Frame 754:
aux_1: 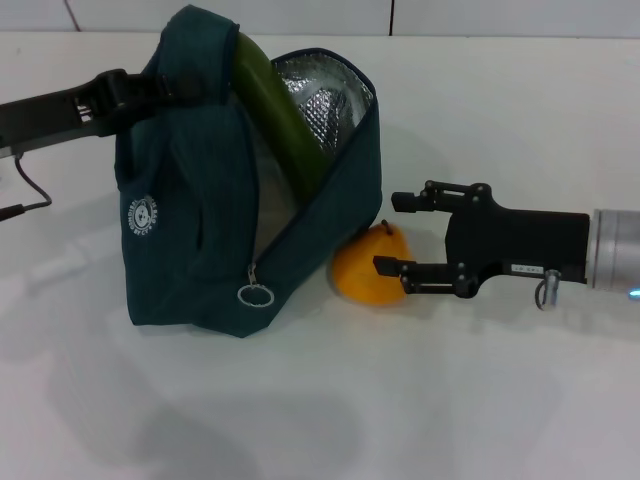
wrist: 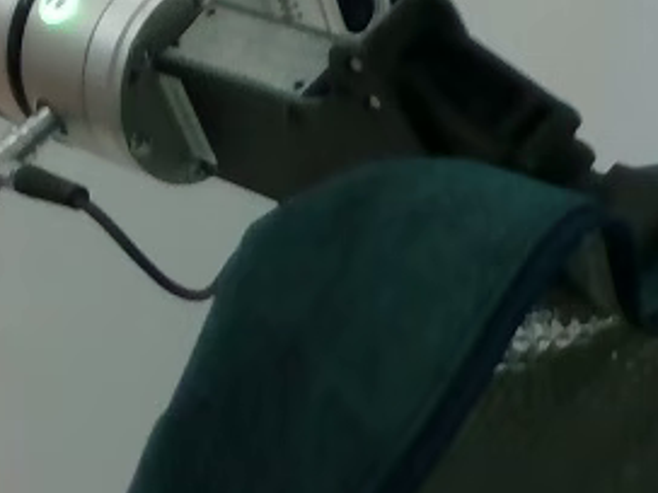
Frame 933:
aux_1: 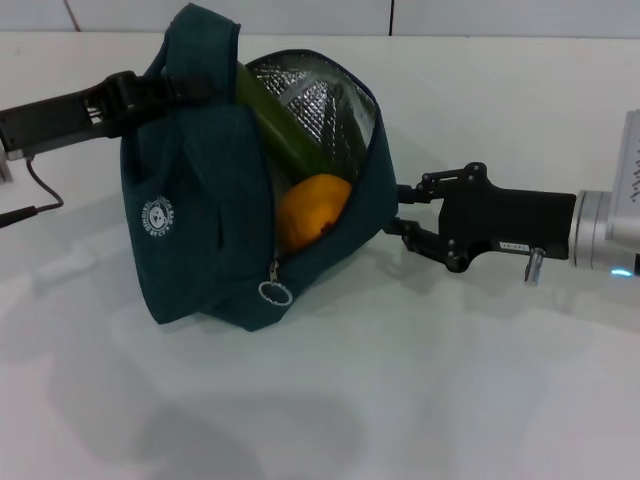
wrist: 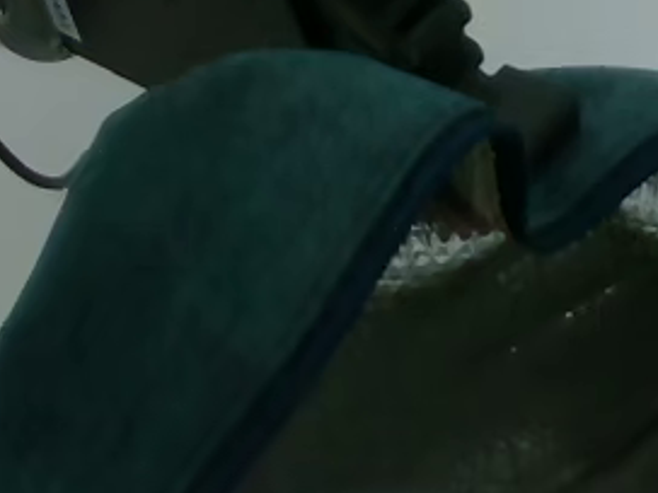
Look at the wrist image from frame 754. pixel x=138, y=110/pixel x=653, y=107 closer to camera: pixel x=138, y=110
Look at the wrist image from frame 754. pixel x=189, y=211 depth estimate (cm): 142.6
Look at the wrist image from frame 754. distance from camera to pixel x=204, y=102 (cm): 38.1
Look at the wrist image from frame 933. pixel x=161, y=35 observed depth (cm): 33.7
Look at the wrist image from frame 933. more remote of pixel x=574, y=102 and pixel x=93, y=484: pixel x=574, y=102
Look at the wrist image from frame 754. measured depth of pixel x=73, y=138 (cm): 41.2
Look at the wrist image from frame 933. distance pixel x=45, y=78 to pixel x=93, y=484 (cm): 121.1
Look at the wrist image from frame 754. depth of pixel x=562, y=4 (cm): 96.9
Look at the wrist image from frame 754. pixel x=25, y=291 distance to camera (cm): 149.4
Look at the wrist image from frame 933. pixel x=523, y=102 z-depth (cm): 28.2
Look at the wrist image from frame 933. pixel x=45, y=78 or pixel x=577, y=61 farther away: pixel x=45, y=78
